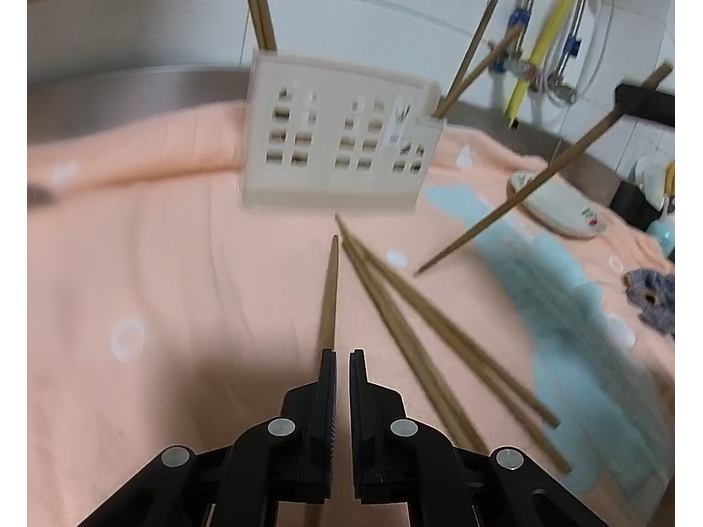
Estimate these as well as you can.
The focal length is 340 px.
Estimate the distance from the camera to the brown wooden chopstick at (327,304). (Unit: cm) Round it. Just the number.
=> 23
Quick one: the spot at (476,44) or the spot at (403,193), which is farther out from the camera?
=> spot at (403,193)
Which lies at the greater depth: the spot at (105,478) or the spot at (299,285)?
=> spot at (299,285)
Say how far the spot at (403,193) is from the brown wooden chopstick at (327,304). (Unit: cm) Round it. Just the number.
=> 17
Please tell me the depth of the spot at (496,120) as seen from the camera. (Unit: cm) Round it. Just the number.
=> 50
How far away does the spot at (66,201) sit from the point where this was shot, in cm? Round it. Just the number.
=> 23
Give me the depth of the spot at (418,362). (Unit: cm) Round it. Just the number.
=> 20
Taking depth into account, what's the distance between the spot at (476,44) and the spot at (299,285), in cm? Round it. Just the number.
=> 27
